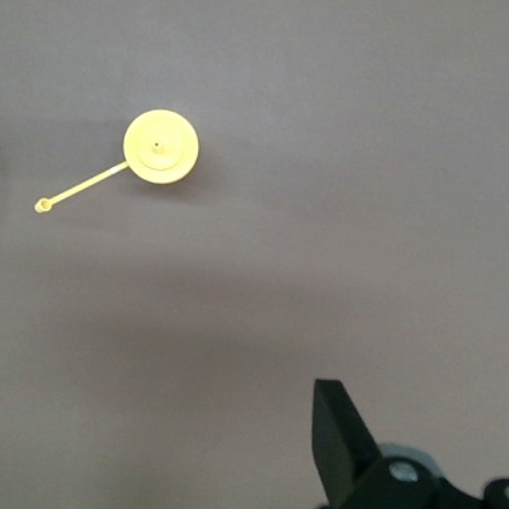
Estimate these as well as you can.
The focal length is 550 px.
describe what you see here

a yellow plastic disc with a thin arm lies on a plain greyish surface, with part of a black gripper showing at the lower right.

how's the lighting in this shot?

fairly dim, with soft shadows

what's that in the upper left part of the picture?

it's a yellow round plastic piece, like a cap, with a thin strap ending in a small ring.

Along the viewing direction, how far away is the point located at [160, 147]? Answer in inches.

approximately 17.8 inches

